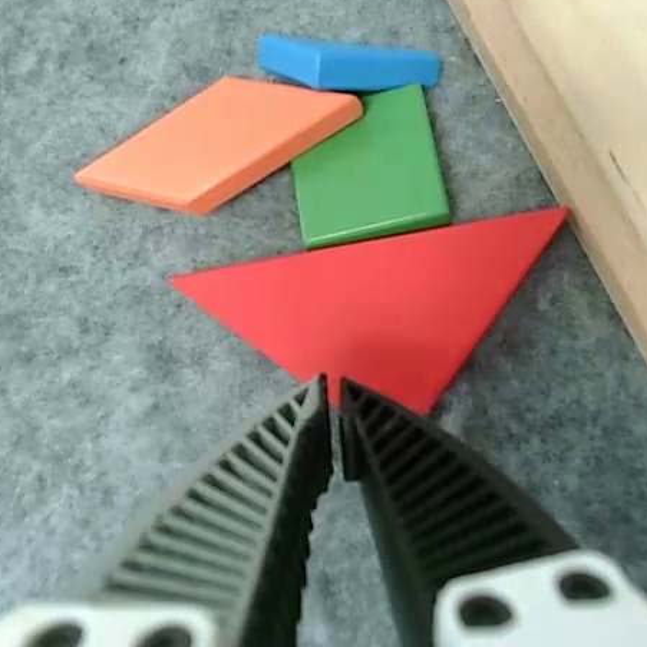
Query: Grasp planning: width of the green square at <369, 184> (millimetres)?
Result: Approx. 36mm
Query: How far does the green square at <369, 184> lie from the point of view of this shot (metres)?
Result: Approx. 0.160m
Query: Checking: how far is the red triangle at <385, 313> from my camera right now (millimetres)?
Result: Approx. 150mm
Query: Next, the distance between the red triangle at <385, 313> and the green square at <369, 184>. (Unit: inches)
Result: Approx. 1.3in
